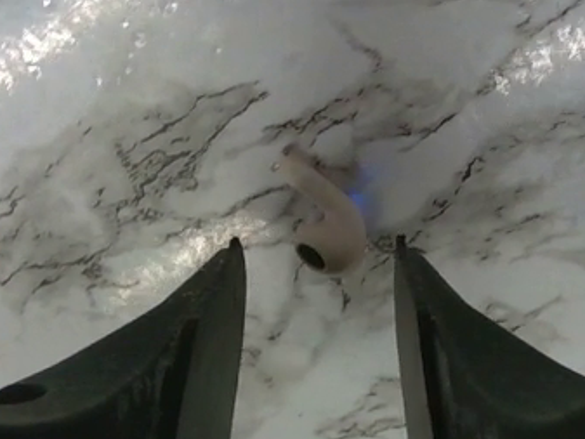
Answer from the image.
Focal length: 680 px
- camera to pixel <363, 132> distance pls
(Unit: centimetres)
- About 15.3 centimeters from the camera.
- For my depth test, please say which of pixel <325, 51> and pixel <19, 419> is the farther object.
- Pixel <325, 51> is farther.
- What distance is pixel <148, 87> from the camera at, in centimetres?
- Pixel <148, 87> sits about 15.5 centimeters away.
